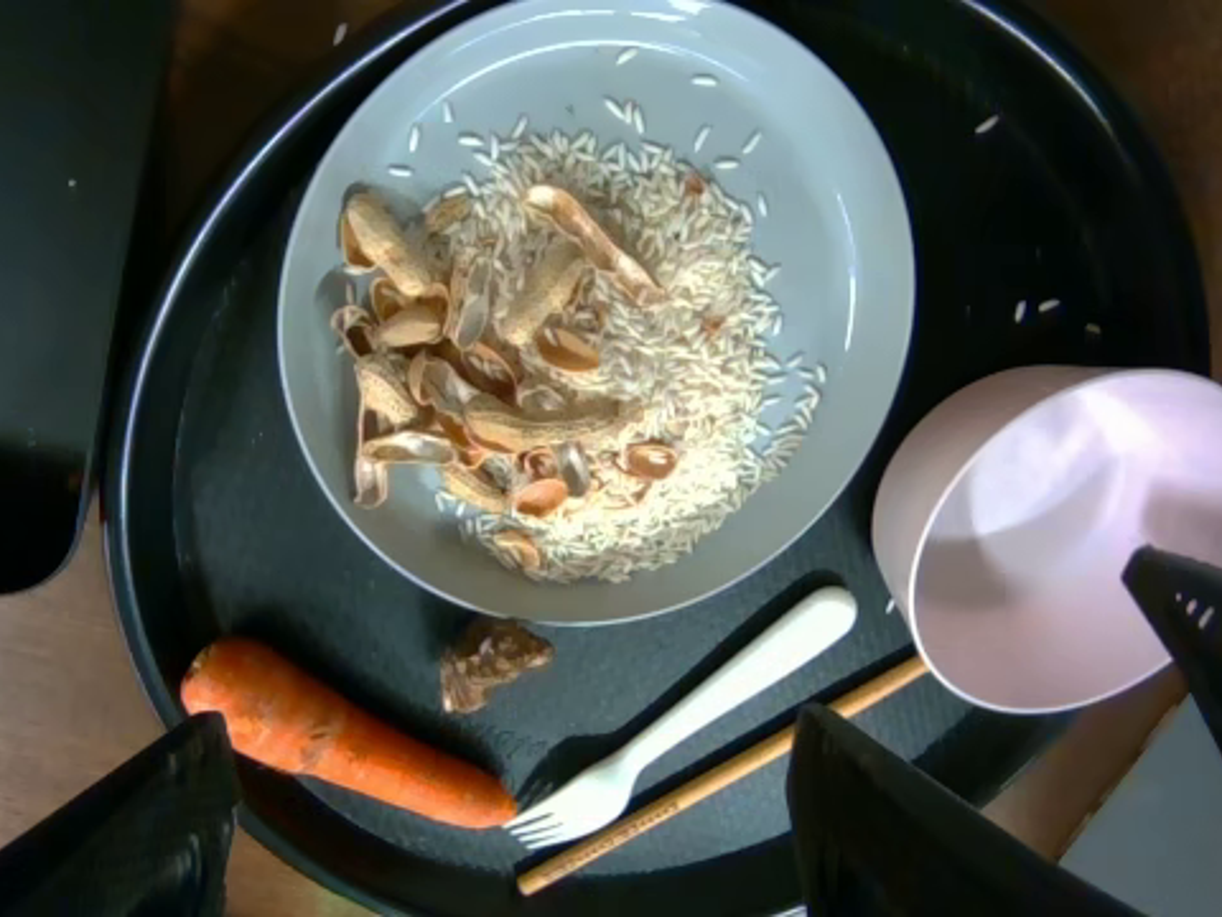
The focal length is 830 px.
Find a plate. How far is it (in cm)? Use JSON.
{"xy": [548, 64], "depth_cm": 22.0}
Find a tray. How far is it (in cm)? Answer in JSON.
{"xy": [1039, 199], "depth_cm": 26.0}
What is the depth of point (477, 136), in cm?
22.6
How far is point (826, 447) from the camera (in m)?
0.270
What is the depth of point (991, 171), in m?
0.255
